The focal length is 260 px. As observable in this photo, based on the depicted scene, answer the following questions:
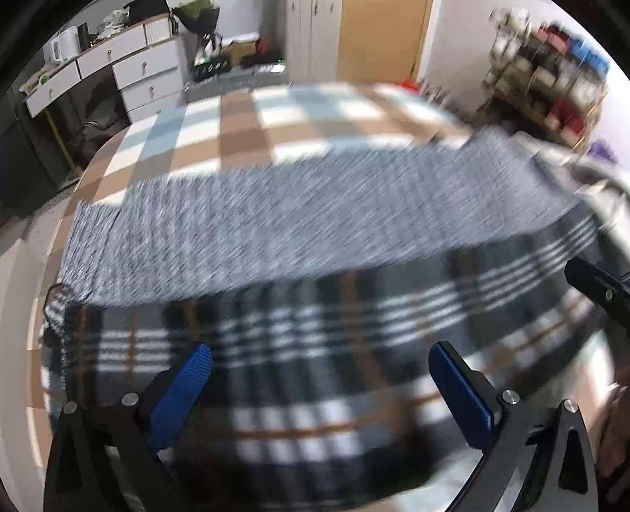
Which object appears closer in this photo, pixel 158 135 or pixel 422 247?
pixel 422 247

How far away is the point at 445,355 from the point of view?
0.089 metres

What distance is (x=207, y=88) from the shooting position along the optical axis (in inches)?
31.53

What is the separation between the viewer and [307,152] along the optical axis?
26.6 centimetres

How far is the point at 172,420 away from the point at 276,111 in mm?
384

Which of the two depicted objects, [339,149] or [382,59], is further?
[382,59]

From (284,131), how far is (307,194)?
0.172 metres

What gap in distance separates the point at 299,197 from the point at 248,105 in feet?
0.949

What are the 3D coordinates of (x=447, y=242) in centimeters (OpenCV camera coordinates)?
(9.6, -1.1, 16.7)

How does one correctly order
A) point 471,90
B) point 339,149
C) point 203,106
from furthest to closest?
1. point 471,90
2. point 203,106
3. point 339,149

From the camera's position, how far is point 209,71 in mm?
754

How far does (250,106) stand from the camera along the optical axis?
0.346m

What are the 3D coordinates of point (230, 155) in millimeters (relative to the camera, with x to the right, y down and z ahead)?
(-95, -114, 260)

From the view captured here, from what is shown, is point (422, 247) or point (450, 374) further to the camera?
point (422, 247)

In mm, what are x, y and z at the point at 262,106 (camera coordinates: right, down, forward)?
(-83, -237, 345)

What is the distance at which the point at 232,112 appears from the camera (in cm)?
33.5

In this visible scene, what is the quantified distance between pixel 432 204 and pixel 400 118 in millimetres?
251

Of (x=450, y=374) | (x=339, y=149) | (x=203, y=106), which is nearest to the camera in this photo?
(x=450, y=374)

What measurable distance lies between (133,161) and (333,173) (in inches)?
11.25

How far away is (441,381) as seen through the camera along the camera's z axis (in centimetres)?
8.8

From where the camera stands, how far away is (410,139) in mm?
305

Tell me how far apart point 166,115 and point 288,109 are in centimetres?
23.2

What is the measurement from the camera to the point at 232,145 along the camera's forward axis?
0.274 metres
